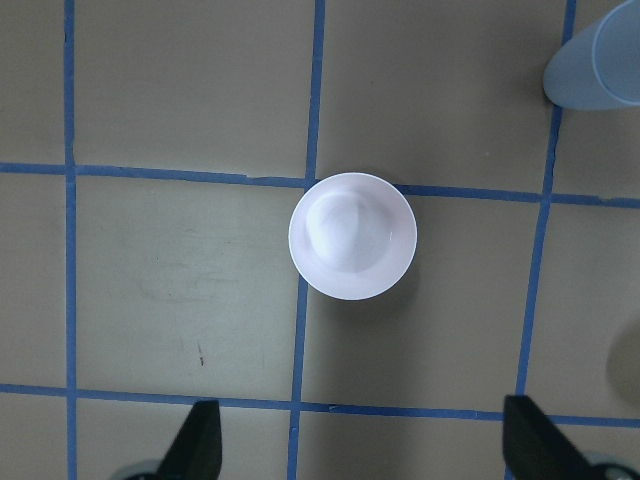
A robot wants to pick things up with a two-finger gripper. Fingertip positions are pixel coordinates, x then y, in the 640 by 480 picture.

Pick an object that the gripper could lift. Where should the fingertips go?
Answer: [[342, 257], [344, 310]]

